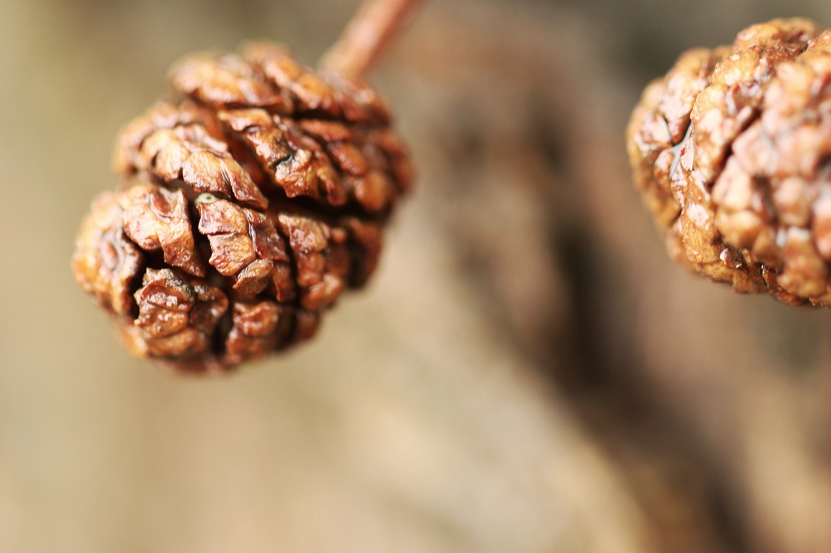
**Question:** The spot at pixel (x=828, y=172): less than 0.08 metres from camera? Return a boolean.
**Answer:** true

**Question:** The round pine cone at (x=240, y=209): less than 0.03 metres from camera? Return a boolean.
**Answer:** false

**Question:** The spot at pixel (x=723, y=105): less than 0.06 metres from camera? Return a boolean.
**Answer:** true

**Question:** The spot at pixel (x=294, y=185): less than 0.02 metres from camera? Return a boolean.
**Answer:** false

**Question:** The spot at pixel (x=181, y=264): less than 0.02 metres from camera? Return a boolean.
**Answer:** false

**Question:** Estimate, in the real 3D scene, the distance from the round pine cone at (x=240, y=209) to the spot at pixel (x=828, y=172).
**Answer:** about 0.022 metres

